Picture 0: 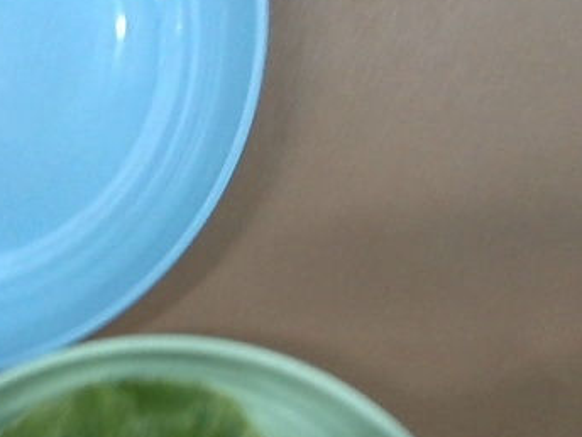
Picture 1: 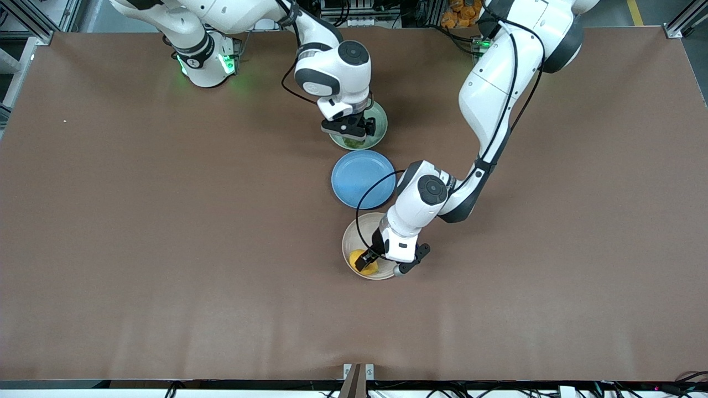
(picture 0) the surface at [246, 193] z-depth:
20 centimetres
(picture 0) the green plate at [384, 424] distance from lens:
18 centimetres
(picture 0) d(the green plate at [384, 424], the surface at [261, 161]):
8 centimetres
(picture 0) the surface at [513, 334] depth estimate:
21 centimetres
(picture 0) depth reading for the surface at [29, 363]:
17 centimetres
